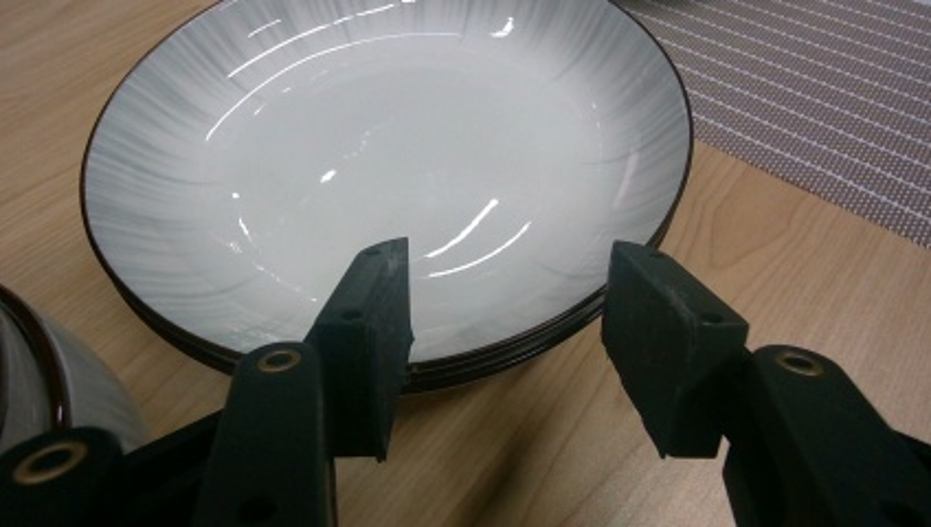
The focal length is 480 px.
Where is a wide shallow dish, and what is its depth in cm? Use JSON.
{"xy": [323, 126], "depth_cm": 18.0}
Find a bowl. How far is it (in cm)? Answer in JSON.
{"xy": [62, 391], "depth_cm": 7.5}
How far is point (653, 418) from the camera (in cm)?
8.0
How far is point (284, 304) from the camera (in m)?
0.135
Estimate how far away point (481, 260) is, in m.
0.146
